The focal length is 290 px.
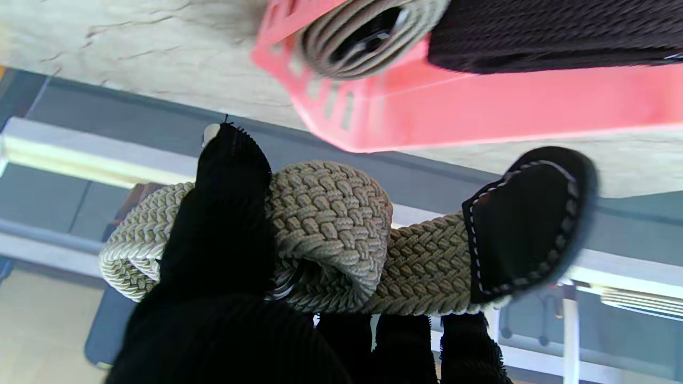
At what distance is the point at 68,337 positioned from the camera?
1.214 feet

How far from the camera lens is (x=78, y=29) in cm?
31.3

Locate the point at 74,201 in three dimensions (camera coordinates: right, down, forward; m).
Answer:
(-0.371, -0.001, 0.414)

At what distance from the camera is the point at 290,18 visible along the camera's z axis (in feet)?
0.56

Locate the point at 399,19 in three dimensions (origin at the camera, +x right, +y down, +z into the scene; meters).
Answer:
(0.038, -0.105, 0.168)

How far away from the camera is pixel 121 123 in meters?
0.45

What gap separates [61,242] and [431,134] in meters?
0.50

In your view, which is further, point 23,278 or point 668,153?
point 23,278

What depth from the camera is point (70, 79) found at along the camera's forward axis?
1.520 ft

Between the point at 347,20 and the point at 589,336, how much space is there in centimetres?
56.6

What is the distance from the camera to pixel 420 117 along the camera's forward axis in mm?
255

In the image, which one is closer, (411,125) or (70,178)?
(411,125)

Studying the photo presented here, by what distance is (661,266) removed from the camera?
0.46 metres

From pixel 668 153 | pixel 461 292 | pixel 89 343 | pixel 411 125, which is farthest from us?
pixel 89 343

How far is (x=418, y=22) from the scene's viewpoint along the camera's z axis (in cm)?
17.0

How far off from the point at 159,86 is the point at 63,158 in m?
0.18

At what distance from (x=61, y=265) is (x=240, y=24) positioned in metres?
0.40

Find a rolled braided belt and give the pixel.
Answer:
[325,223]
